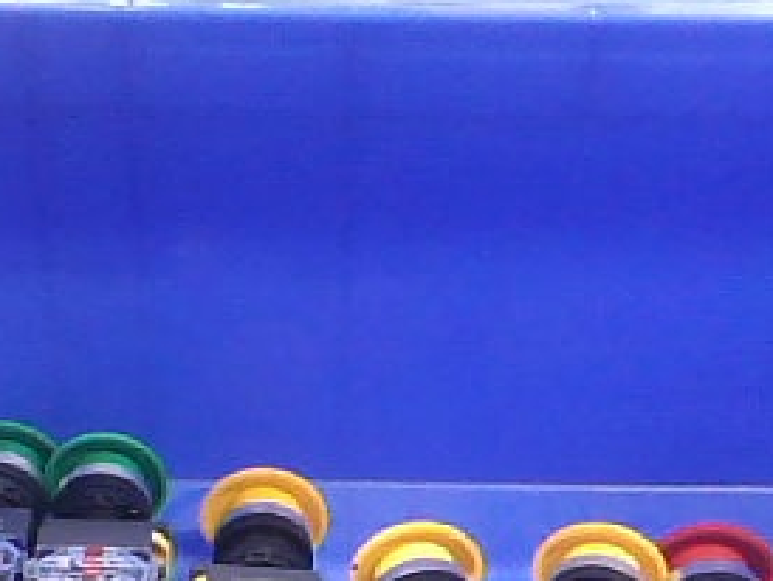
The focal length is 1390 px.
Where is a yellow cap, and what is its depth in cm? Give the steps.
Pixel: (407, 542)
Edge pixels: (353, 571), (481, 547)
Apparent span = sqrt((481 - 353)^2 + (571 - 547)^2) = 130 px
Physical span ≈ 3.6 cm
Depth = focal length * physical span / apparent span = 1390 * 3.6 / 130 = 38.5 cm
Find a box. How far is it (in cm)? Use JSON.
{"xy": [506, 269], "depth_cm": 42.7}
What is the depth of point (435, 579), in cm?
37.3
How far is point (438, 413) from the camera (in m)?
0.454
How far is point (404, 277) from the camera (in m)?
0.428
